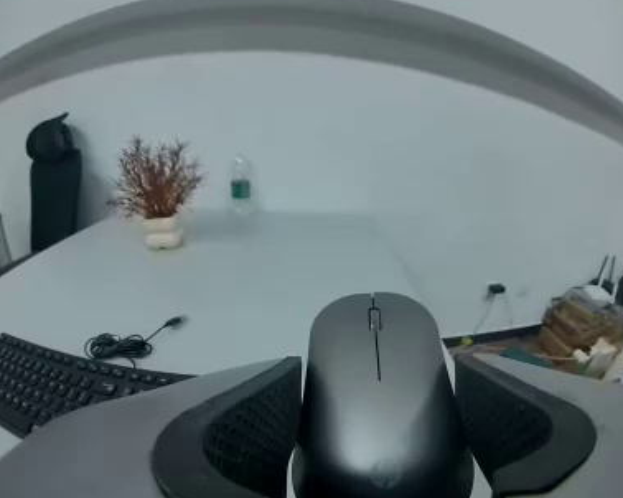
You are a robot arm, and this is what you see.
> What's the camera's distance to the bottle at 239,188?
0.862 m
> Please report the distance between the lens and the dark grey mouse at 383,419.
0.072 m
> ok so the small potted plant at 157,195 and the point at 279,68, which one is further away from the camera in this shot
The point at 279,68
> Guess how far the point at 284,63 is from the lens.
0.745 m
